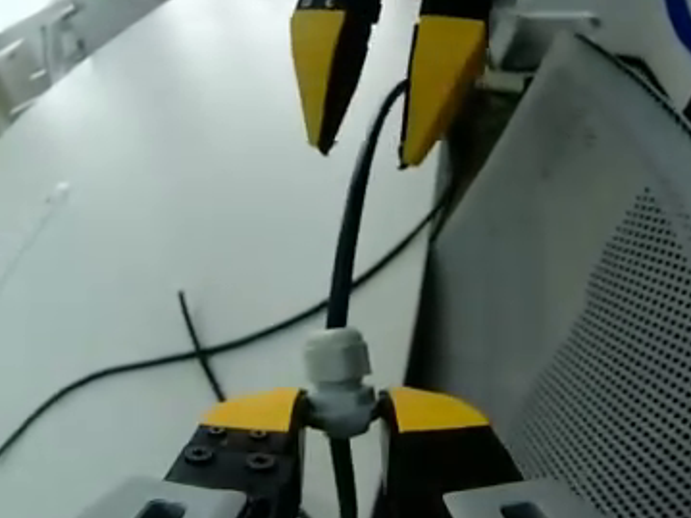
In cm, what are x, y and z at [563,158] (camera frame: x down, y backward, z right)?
(-5.3, -20.2, 12.4)

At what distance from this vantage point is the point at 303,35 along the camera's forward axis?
0.399 feet

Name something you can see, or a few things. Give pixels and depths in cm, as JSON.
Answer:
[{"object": "gland", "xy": [335, 364], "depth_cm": 12.3}]

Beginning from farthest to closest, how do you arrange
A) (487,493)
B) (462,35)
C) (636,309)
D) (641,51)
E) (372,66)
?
1. (641,51)
2. (372,66)
3. (636,309)
4. (462,35)
5. (487,493)

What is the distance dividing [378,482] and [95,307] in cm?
34.8

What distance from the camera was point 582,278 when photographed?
0.591ft

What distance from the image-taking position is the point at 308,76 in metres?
0.123

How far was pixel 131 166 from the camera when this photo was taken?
1.838ft

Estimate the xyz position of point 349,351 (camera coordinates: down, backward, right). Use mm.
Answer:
(29, -125, 1)

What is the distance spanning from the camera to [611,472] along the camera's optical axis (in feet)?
0.415

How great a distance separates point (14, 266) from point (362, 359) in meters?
0.599

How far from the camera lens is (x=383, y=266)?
0.378 metres

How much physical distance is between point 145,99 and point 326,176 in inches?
19.86

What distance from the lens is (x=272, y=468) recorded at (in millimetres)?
72

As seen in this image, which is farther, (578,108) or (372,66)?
(372,66)

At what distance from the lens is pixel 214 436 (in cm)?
8.1

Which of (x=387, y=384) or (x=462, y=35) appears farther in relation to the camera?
(x=387, y=384)

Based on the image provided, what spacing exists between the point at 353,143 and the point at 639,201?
39.5 cm
